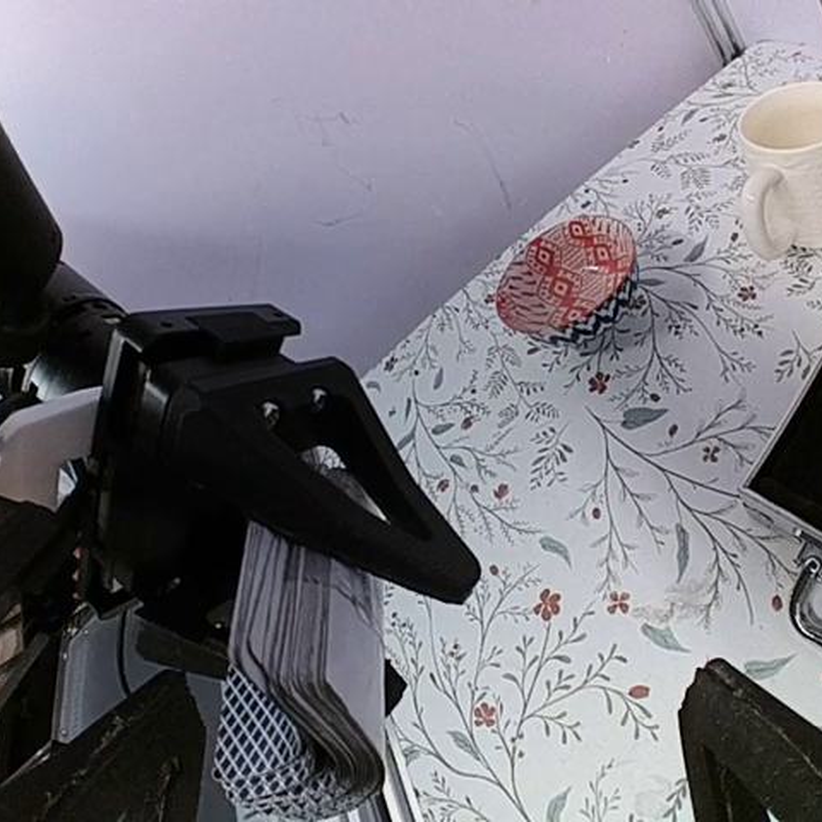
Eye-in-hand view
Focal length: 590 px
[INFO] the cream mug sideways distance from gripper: right 243 mm
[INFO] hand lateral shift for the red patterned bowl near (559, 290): right 103 mm
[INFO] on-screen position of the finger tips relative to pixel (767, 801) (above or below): above
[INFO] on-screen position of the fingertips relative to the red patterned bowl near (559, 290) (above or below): below
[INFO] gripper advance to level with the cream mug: 272 mm
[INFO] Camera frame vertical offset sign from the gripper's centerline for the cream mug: up
